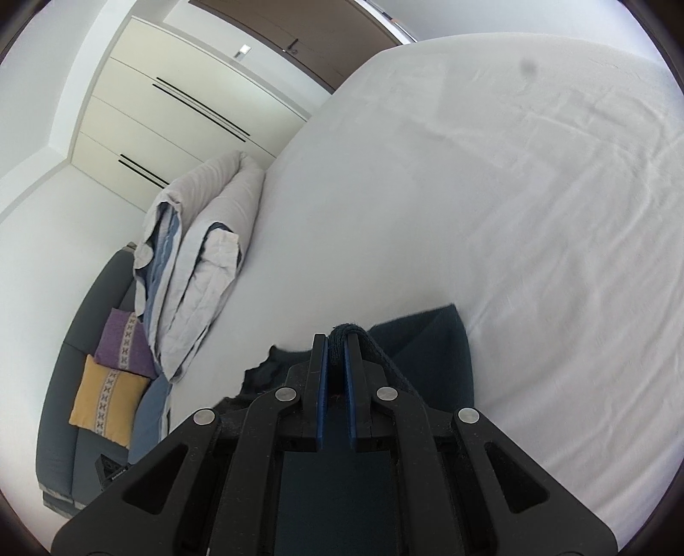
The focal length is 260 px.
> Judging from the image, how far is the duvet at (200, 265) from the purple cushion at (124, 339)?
~38.7 in
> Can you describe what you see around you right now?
I'm looking at a bed covered with a pale sheet, with dark cloth lying under my gripper and a bundled duvet near the far edge. Beyond the bed there is a dark padded seat or headboard with purple and yellow cushions. Cream cabinets with dark handles and a brown door are in the background.
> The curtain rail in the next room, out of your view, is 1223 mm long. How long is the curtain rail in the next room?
The curtain rail in the next room is 1223 mm long.
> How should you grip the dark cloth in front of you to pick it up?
Pinch a raised fold and lift gently.
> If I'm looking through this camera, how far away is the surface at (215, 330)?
~27.5 in
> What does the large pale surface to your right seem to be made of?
It seems to be a soft woven fabric, like a bed sheet.
